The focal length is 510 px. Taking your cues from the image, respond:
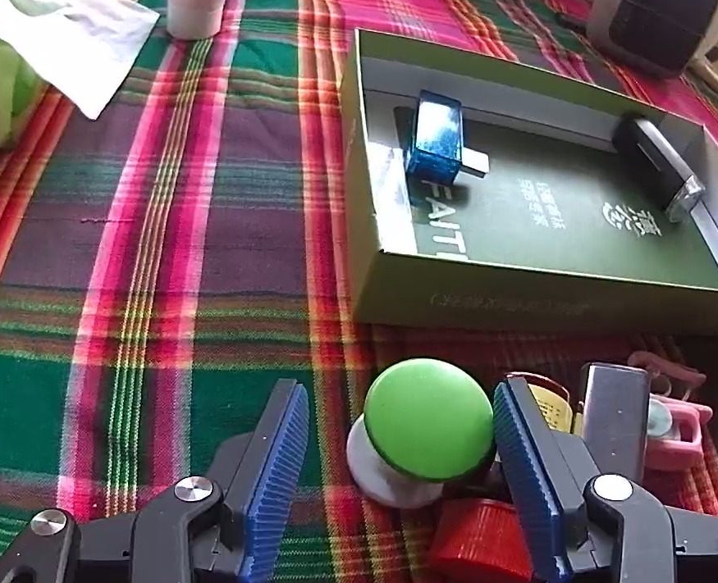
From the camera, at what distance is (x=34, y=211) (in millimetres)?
165

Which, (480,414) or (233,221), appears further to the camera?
(233,221)

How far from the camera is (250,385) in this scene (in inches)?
5.83

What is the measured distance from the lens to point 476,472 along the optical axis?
0.380 ft

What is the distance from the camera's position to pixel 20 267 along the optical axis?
151mm

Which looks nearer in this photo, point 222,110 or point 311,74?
point 222,110

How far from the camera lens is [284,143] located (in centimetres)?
21.5

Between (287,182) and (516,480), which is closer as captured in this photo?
(516,480)

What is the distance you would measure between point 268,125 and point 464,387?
153 millimetres

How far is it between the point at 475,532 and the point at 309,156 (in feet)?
0.536

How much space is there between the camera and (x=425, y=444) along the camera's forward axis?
11.6 centimetres

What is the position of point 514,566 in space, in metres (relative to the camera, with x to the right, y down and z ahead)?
(0.036, 0.066, 0.104)

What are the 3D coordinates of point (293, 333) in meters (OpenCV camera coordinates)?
(-0.021, 0.013, 0.161)

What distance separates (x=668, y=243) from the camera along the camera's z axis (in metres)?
0.235

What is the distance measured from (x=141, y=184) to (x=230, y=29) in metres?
0.142

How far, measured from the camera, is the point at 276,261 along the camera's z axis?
17.6cm

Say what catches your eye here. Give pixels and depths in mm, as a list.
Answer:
- pink case (688, 434): 149 mm
- green-topped white knob (428, 425): 119 mm
- blue USB adapter (438, 136): 213 mm
- shallow green box (564, 307): 165 mm
- red cap (482, 540): 107 mm
- silver block (615, 425): 127 mm

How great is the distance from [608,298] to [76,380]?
177 mm
